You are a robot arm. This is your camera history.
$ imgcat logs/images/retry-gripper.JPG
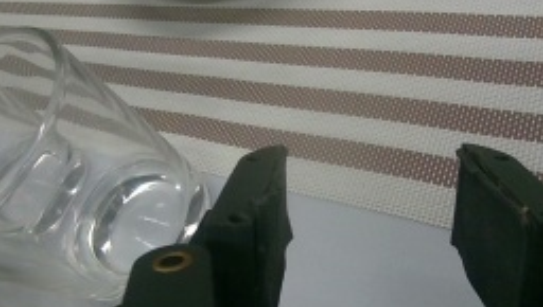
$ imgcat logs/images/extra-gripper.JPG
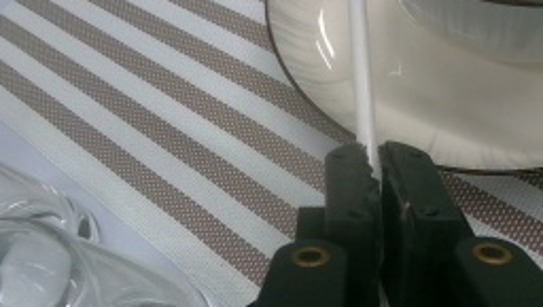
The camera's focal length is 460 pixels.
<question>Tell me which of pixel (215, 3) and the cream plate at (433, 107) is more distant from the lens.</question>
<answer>pixel (215, 3)</answer>
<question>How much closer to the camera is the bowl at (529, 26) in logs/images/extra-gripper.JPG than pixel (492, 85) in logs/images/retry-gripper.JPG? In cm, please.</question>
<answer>4.3</answer>
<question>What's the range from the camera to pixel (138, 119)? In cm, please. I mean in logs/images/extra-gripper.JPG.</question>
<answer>23.9</answer>
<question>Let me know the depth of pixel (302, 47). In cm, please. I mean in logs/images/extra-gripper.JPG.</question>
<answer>19.4</answer>
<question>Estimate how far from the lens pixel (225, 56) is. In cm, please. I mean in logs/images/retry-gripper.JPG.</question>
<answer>23.7</answer>
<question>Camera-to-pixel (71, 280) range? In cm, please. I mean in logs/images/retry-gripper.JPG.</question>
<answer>18.2</answer>
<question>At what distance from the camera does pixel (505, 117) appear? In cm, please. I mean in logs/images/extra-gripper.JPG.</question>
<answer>16.9</answer>
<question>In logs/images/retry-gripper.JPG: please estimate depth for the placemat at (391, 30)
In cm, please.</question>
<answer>19.9</answer>
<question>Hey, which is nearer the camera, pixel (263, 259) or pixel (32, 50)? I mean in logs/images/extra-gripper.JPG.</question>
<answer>pixel (263, 259)</answer>
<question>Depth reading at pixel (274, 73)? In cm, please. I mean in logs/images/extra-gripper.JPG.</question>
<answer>22.4</answer>
